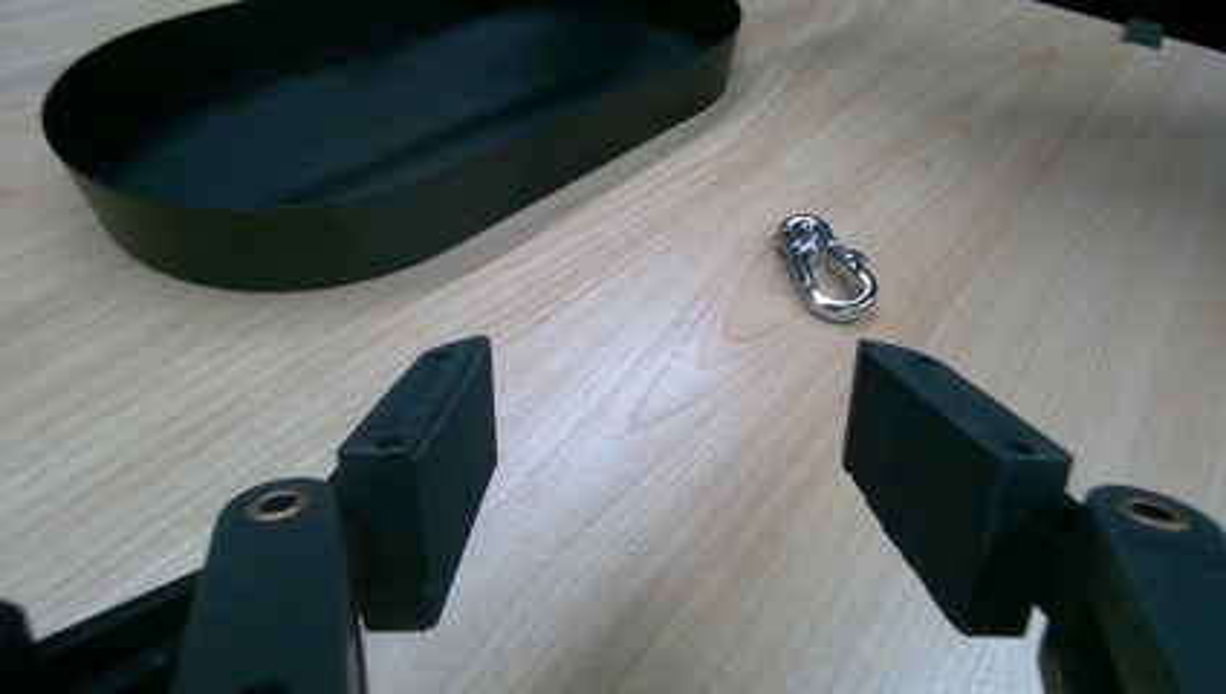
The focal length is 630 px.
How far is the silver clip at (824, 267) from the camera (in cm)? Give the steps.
Actual size: about 2.3 cm
Edges: (797, 280), (858, 252)
Size in the image = sqrt((858 - 797)^2 + (280 - 252)^2) = 67 px
Depth = focal length * actual size / size in the image = 630 * 2.3 / 67 = 21.6 cm
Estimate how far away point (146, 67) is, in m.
0.235
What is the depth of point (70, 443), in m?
0.153
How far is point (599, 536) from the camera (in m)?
0.148
